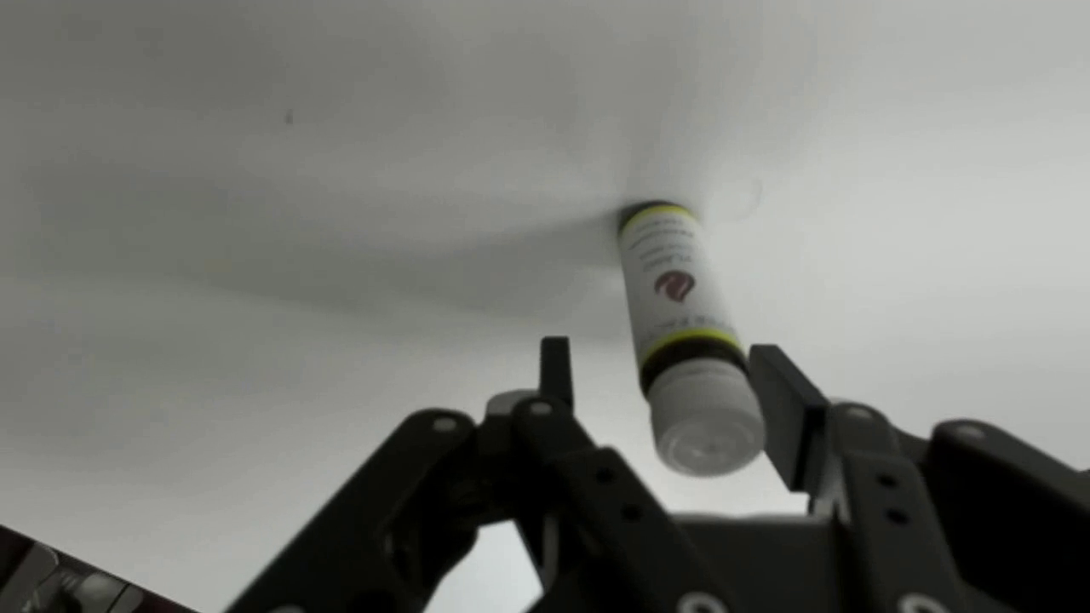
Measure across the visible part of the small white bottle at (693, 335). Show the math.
Real span ≈ 2.0 cm
Endpoints: (635, 351), (732, 326)
Span in pixels = √((732 - 635)² + (351 - 326)²) = 100 px
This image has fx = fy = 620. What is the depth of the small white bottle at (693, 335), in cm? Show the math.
Depth = focal length × real span / span in pixels = 620 × 2.0 / 100 = 12.4 cm
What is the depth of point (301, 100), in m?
0.157
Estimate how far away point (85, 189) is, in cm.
17.3
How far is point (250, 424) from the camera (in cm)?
23.5
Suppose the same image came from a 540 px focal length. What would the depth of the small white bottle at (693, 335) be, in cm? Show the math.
Depth = focal length × real span / span in pixels = 540 × 2.0 / 100 = 10.8 cm
